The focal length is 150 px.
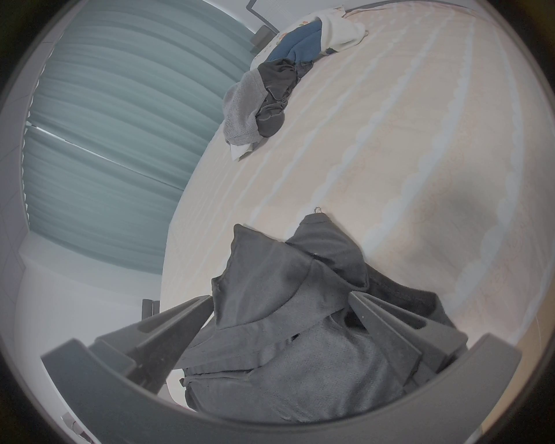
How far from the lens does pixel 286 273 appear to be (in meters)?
0.16

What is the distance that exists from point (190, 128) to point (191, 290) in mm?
1403

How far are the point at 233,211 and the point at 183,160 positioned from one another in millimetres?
1393

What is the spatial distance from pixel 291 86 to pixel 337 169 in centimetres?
32.8

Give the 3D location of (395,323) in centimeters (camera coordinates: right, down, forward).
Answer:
(5.3, 4.5, 4.8)

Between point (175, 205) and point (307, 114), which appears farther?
point (175, 205)

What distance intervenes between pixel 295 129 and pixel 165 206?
5.784ft

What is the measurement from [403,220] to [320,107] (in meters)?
0.22

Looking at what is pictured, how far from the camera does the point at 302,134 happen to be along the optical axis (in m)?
0.22

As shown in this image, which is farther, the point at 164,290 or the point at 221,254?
the point at 164,290

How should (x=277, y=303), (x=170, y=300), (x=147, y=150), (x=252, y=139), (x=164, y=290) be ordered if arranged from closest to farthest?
(x=277, y=303) → (x=252, y=139) → (x=170, y=300) → (x=164, y=290) → (x=147, y=150)

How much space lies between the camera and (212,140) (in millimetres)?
963

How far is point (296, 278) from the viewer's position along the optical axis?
14.8 centimetres

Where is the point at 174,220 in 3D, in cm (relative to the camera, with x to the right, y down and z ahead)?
(-85.9, -1.7, 110.3)

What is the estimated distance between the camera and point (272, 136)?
28.9 cm

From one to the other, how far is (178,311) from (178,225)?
94.3 cm

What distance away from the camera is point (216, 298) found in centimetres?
23.8

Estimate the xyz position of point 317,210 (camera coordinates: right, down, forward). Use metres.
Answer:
(0.044, -0.012, 0.162)

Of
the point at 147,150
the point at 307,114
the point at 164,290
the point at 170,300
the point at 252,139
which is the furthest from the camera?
the point at 147,150

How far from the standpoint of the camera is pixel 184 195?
3.632 ft

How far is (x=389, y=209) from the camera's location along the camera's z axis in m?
0.11

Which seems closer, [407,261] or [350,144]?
[407,261]

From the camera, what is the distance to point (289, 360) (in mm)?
115
